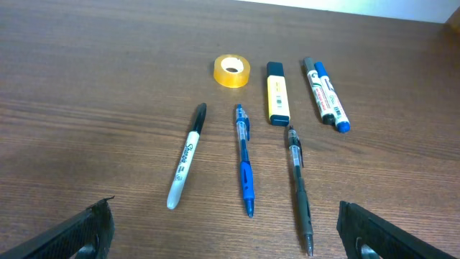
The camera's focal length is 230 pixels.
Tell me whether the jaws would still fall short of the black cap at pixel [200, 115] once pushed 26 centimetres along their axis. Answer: nope
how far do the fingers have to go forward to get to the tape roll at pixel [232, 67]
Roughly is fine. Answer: about 28 centimetres
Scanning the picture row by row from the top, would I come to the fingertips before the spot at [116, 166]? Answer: nope
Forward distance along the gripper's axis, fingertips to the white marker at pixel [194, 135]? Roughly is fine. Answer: about 16 centimetres
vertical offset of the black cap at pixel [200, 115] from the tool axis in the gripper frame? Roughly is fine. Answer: down: 3 centimetres
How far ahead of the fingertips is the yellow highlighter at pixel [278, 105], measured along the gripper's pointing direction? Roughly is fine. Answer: about 21 centimetres
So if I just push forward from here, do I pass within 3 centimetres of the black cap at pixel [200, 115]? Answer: nope
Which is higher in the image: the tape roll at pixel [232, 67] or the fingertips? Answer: the tape roll at pixel [232, 67]
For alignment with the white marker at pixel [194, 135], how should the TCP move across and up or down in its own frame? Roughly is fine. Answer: left: 4 centimetres, down: 4 centimetres
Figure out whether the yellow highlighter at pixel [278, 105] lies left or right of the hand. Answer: right
